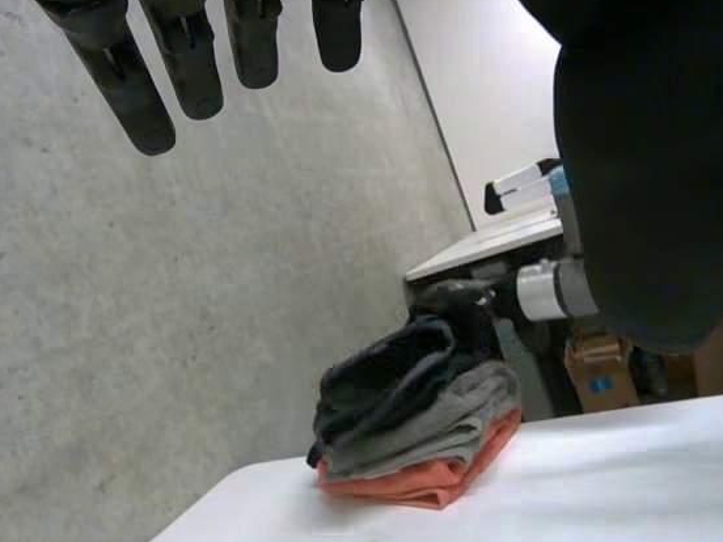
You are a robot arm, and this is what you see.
> Estimate depth: the spot at pixel <542, 250>.
approx. 1.695 meters
> Judging by depth only, is the spot at pixel <43, 394> nearer to the viewer than the spot at pixel <430, 377>?
nope
> Find the distance between the spot at pixel <109, 296> and the camera.
approx. 0.785 meters
> what is distance of the spot at pixel <114, 202> to the camera
approx. 0.840 meters
